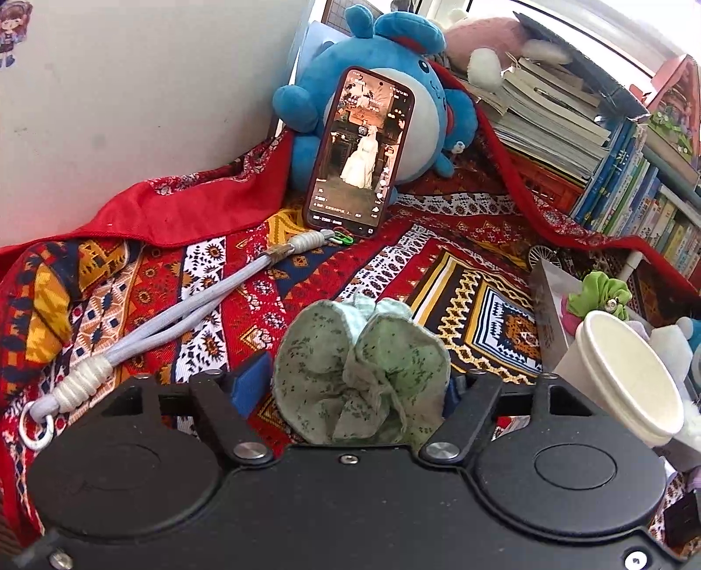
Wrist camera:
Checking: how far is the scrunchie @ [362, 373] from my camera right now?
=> 4.7 inches
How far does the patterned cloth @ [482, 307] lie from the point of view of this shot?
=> 10.8 inches
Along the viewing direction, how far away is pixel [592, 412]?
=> 2.6 inches
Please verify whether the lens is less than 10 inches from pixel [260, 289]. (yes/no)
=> yes
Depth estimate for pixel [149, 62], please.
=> 6.3 inches
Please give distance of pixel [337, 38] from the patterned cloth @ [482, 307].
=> 13.4 inches
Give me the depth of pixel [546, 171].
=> 15.6 inches
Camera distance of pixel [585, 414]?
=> 2.7 inches
